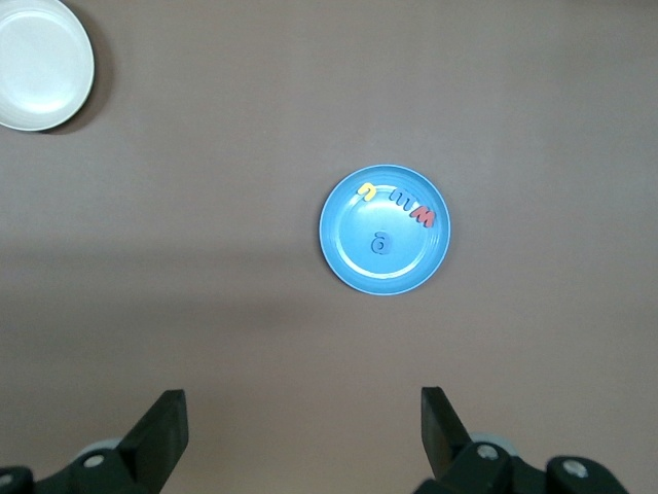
The width across the sky blue plate at pixel x=385, y=218 works out to 19.7 cm.
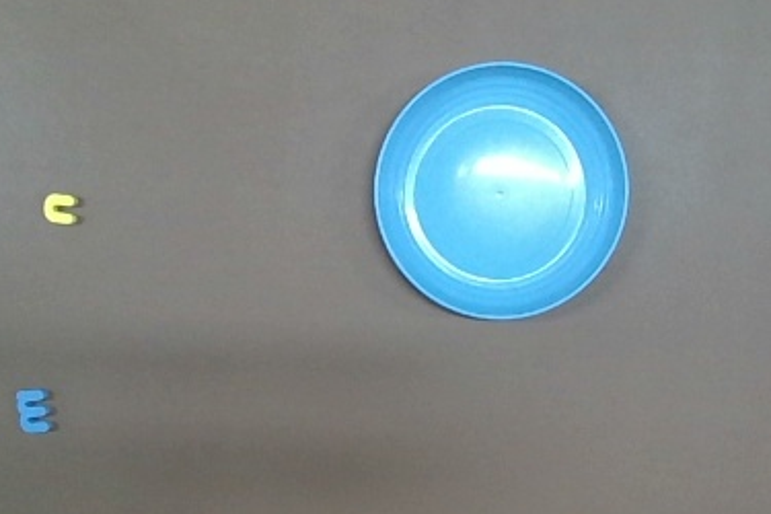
The width across the blue plate at pixel x=502, y=173 works out to 19.8 cm.
